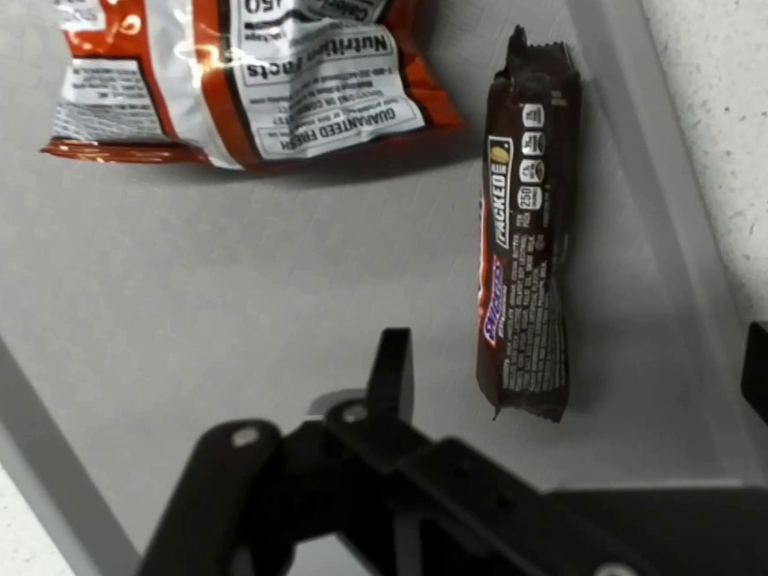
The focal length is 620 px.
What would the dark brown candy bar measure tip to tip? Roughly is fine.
127mm
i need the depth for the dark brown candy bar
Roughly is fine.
194mm
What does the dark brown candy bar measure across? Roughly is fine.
30mm
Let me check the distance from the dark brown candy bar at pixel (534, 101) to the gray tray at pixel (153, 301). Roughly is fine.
174mm
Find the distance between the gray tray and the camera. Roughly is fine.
254mm
